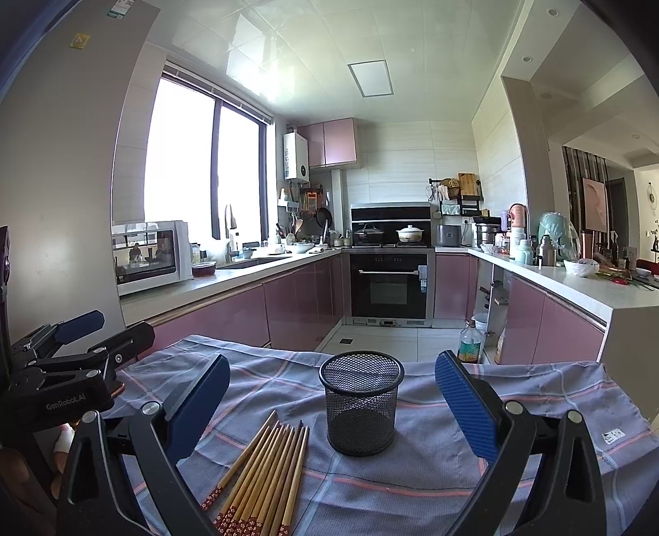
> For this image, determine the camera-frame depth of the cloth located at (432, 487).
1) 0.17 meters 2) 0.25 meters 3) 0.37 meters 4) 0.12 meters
1
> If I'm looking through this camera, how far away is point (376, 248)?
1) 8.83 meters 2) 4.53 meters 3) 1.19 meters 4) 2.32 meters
4
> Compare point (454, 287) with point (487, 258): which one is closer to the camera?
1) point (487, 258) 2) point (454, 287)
1
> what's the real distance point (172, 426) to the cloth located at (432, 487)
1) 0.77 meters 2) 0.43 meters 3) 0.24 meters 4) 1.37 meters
3
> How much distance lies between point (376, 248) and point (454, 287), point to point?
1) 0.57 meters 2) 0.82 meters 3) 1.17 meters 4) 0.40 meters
2
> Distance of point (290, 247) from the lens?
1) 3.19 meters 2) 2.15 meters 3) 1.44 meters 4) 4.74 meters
2
